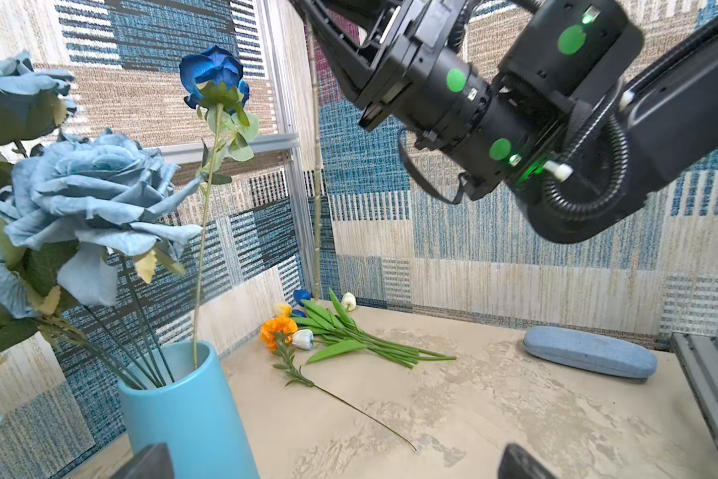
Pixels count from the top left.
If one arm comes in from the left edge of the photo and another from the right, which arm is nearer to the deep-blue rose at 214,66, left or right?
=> left
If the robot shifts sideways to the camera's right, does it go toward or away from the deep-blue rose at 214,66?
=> away from
